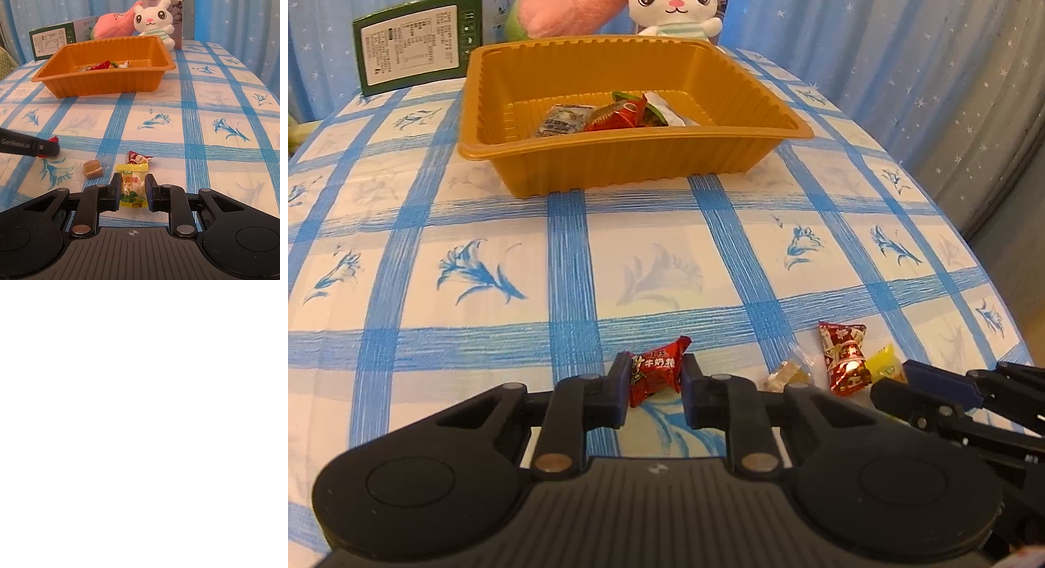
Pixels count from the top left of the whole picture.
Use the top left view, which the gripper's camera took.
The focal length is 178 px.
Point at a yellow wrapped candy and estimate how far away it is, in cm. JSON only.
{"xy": [132, 186], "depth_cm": 13.2}
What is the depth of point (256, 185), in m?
0.174
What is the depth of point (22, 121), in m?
0.297
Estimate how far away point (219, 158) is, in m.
0.213
